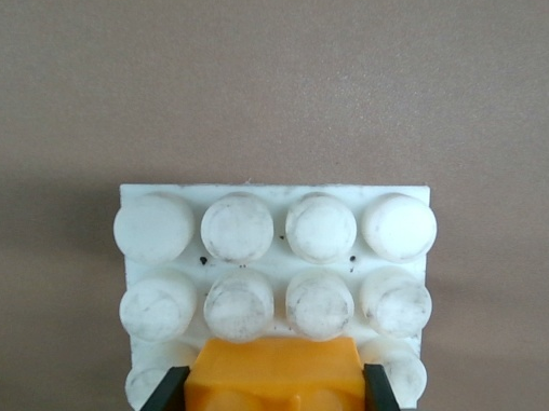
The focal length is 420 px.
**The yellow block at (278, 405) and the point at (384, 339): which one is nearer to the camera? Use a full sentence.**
Weighing the yellow block at (278, 405) against the point at (384, 339) for camera distance, the nearer is the yellow block at (278, 405).

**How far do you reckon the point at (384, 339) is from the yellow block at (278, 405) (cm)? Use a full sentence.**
Measured in 3D, the distance from the point at (384, 339) to the yellow block at (278, 405) is 5.7 cm.

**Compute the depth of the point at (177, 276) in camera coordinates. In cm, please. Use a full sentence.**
From the lens, the point at (177, 276) is about 16.9 cm away.

